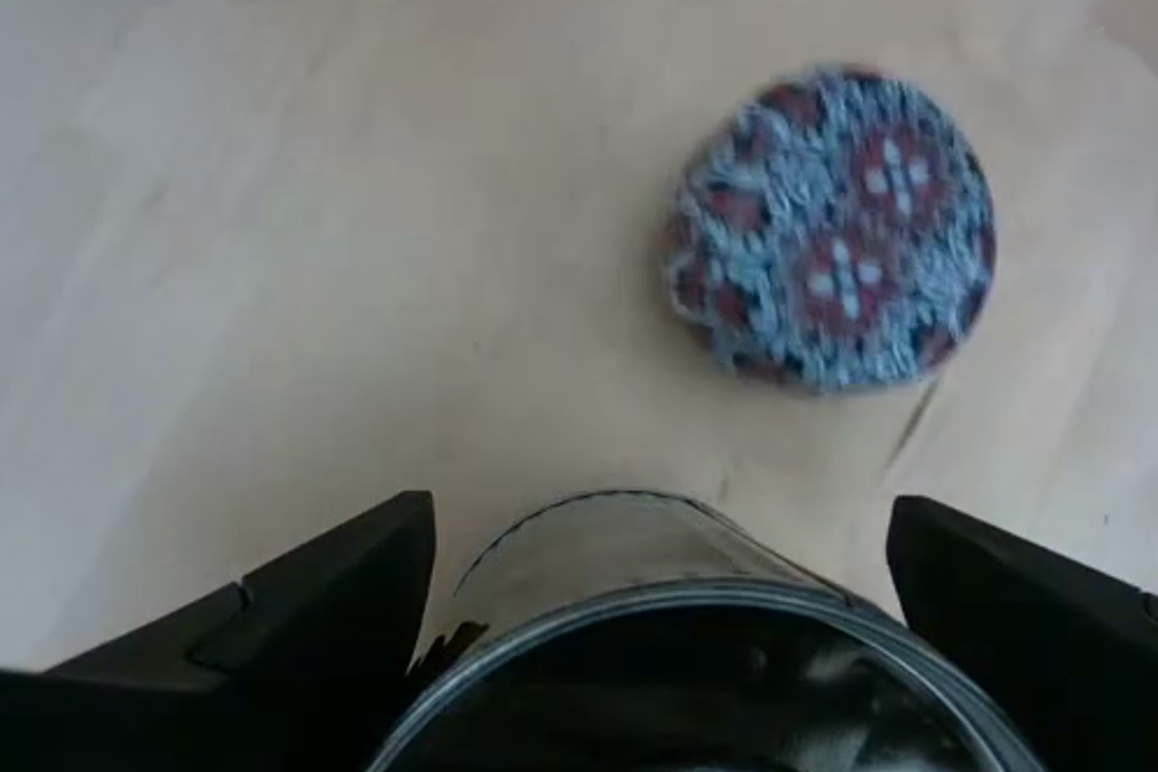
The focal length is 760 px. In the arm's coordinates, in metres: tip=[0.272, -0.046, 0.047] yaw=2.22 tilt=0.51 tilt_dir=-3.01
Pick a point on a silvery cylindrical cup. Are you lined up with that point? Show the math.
Silvery cylindrical cup: at (701, 654)
Going straight down, the gripper lands at: (573, 508)
Gap right in the picture ≈ -0.007 m, ignoring height (the point only appears right of the landing spot because of the viewpoint)
Gap up in the picture ≈ -0.011 m
Picture right, in the arm's axes = (cos(yaw), sin(yaw)) = (cos(2.22), sin(2.22)) = (-0.605, 0.797)
Picture up, in the arm's axes = (-sin(yaw), cos(yaw)) = (-0.797, -0.605)
Move = gap right · picture right + gap up · picture up = -0.007 · (-0.605, 0.797) + (-0.011) · (-0.797, -0.605) = (0.013, 0.001) m
New position = tip + move = (0.272, -0.046) + (0.013, 0.001) = (0.285, -0.045) m
Length of the move = √(0.013² + 0.001²) = 0.013 m
Lined up (within 0.02 m)? 0.013 < 0.02, so yes
